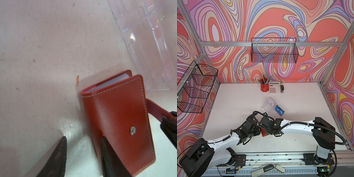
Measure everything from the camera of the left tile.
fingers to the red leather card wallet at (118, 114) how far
0.043m
